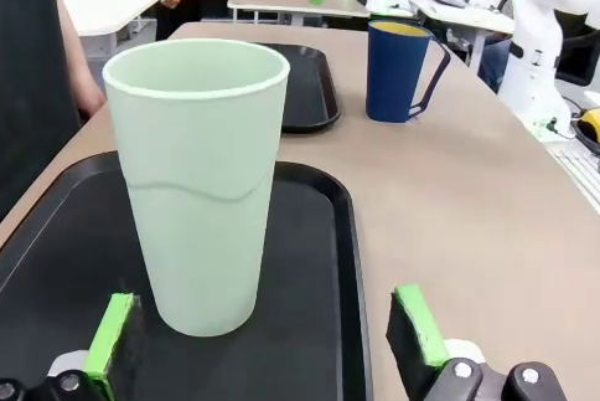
Operator: Say the depth of the mug seen at (403, 70).
1) 26.3 centimeters
2) 13.7 centimeters
3) 50.7 centimeters
Robot: 3) 50.7 centimeters
Operator: open gripper how much for the tumbler seen at (197, 181)?
1) 7.2 centimeters
2) 3.4 centimeters
3) 4.9 centimeters
Robot: 1) 7.2 centimeters
Operator: Compute the depth of the tumbler seen at (197, 181) in camera coordinates.
1) 11.0 centimeters
2) 19.1 centimeters
3) 6.4 centimeters
Robot: 2) 19.1 centimeters
